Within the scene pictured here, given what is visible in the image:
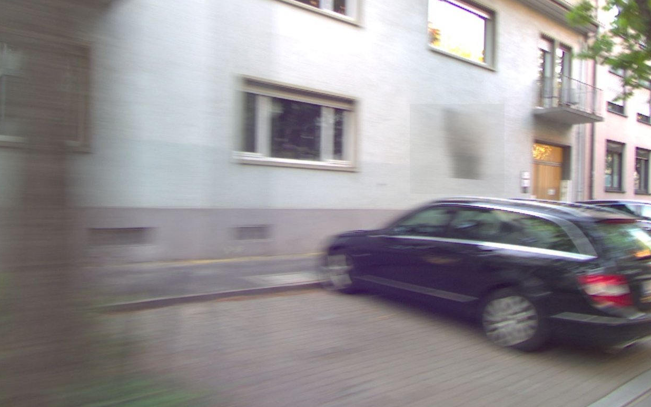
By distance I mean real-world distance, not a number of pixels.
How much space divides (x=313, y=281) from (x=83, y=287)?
306 centimetres

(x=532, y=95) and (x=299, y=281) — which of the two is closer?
(x=299, y=281)

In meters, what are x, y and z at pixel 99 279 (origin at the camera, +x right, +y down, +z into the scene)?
(-2.95, 0.95, 6.75)

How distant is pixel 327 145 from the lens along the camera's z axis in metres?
11.2

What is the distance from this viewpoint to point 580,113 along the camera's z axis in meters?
17.0

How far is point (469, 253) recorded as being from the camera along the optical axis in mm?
5638

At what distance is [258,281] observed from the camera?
284 inches

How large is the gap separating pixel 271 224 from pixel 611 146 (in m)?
16.5

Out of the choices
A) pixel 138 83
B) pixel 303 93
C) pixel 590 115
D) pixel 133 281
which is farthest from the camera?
pixel 590 115

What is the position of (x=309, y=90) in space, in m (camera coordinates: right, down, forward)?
(-0.34, -2.23, 10.74)

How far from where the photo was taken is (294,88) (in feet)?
34.4

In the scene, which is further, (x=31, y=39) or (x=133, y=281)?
(x=133, y=281)

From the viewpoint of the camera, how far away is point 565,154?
18802mm

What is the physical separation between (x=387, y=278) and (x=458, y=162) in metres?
9.08

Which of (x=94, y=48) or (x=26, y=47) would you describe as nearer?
(x=26, y=47)

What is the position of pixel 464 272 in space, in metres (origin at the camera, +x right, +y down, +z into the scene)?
(1.52, 0.73, 5.76)

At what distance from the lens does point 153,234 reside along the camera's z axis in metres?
8.38

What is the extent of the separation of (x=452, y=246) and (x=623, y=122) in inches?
746

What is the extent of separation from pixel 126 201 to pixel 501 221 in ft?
18.4

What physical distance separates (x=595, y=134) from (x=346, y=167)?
12.4 metres

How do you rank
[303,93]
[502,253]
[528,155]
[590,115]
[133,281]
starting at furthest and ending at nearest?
[590,115], [528,155], [303,93], [133,281], [502,253]

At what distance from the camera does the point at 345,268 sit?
7290mm

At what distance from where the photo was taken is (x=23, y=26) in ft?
6.05
